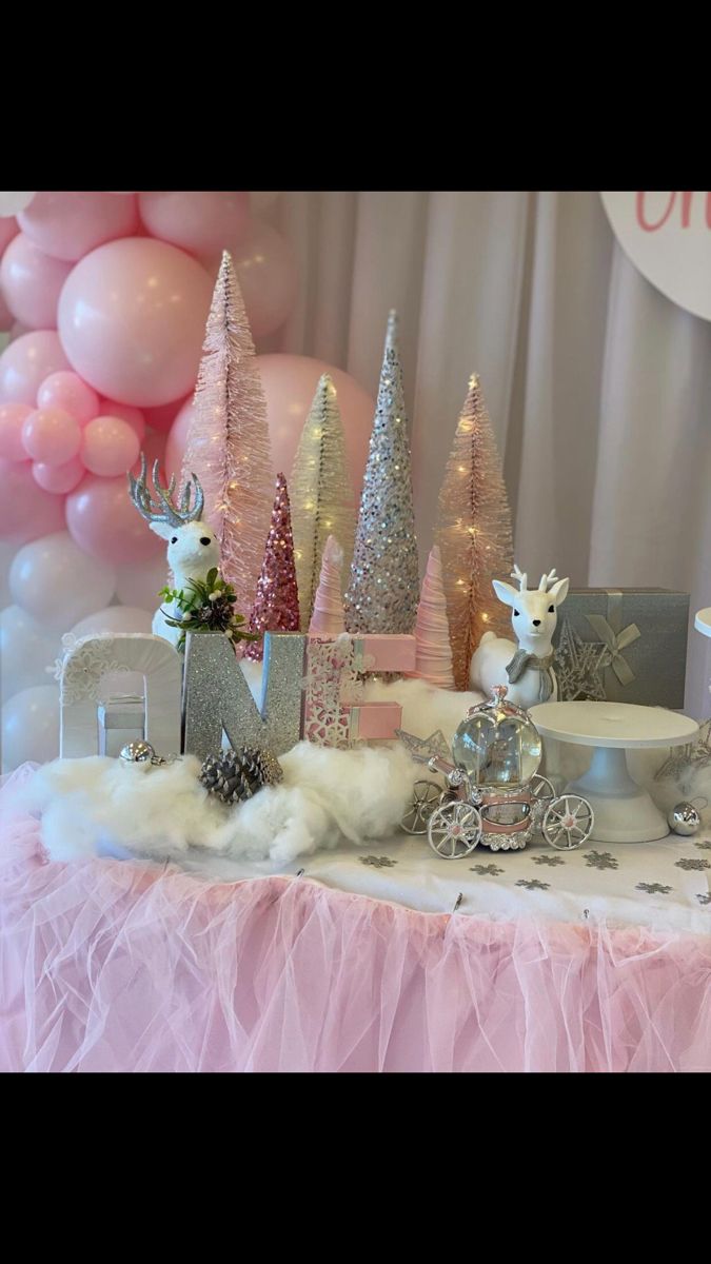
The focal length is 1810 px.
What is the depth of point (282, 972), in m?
2.264
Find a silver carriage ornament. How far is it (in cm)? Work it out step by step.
Position in the image: (492, 786)
Edge pixels: (398, 735), (591, 827)
Size in pixels = sqrt((591 - 398)^2 + (827 - 735)^2) = 214 px
True size: about 28.8 cm
Distance from the camera = focal length * true size / size in pixels = 1810 * 28.8 / 214 = 243.6 cm
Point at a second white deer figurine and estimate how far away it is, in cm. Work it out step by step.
Position in the image: (177, 533)
Edge pixels: (157, 462), (177, 639)
Size in pixels = sqrt((177 - 157)^2 + (639 - 462)^2) = 178 px
True size: about 25.8 cm
Distance from the camera = focal length * true size / size in pixels = 1810 * 25.8 / 178 = 262.3 cm
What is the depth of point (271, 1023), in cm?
225.2
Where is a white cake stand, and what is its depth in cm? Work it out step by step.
Position in the image: (612, 764)
Edge pixels: (592, 703), (648, 842)
Size in pixels = sqrt((648 - 592)^2 + (842 - 703)^2) = 150 px
True size: about 20.9 cm
Distance from the camera = focal length * true size / size in pixels = 1810 * 20.9 / 150 = 252.2 cm
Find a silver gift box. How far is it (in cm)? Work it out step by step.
Position in the image: (623, 646)
Edge pixels: (553, 644), (686, 647)
Size in pixels = sqrt((686 - 553)^2 + (647 - 644)^2) = 133 px
True size: about 20.0 cm
Distance from the camera = focal length * true size / size in pixels = 1810 * 20.0 / 133 = 272.2 cm
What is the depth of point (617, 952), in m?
2.228
